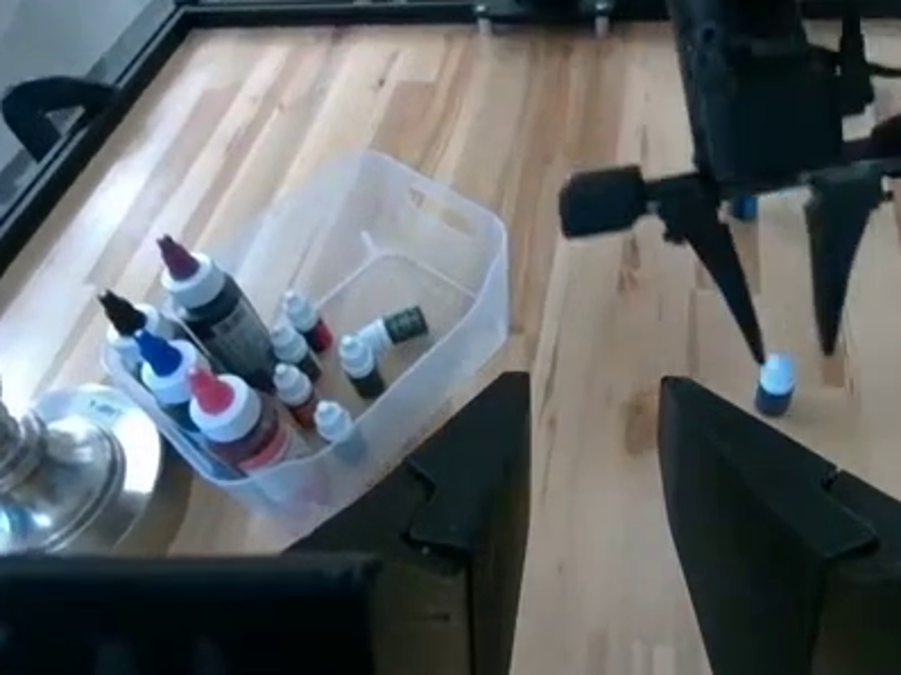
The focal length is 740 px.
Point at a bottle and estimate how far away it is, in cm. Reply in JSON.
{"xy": [220, 315], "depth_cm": 38.8}
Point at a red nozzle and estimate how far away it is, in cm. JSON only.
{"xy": [179, 259], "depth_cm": 37.3}
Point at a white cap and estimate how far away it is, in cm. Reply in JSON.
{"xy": [331, 415], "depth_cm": 38.6}
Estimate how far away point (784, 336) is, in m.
0.444
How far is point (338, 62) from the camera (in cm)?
68.4
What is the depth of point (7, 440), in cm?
34.2
